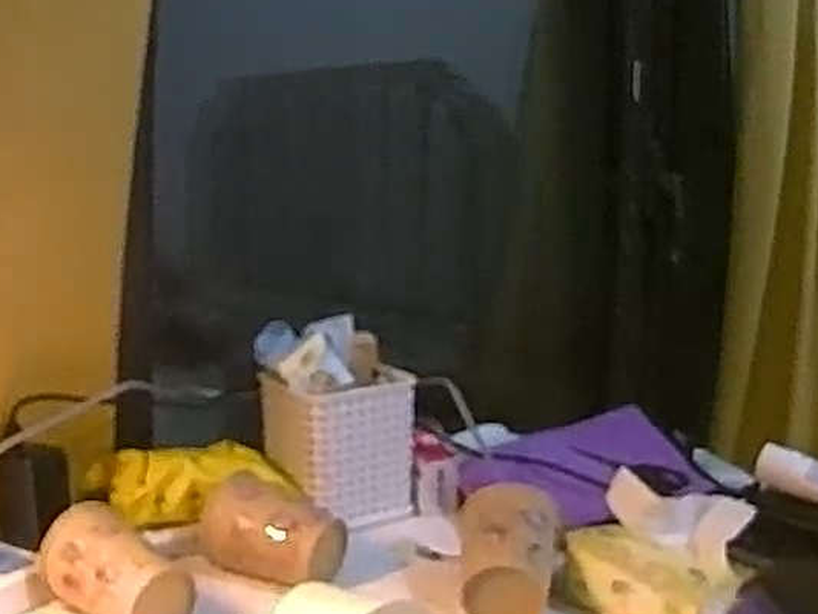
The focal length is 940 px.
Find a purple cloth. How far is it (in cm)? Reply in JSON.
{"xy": [573, 458], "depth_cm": 80.0}
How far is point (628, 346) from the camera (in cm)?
136.6
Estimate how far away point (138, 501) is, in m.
0.661
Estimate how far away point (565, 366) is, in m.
1.451
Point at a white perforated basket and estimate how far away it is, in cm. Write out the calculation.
Pixel: (343, 444)
Edges: (265, 451), (411, 442)
Span in the image = √((411 − 265)² + (451 − 442)²) = 146 px
Physical span ≈ 11.9 cm
Distance = focal length × physical span ÷ span in the image = 940 × 11.9 ÷ 146 = 76.6 cm
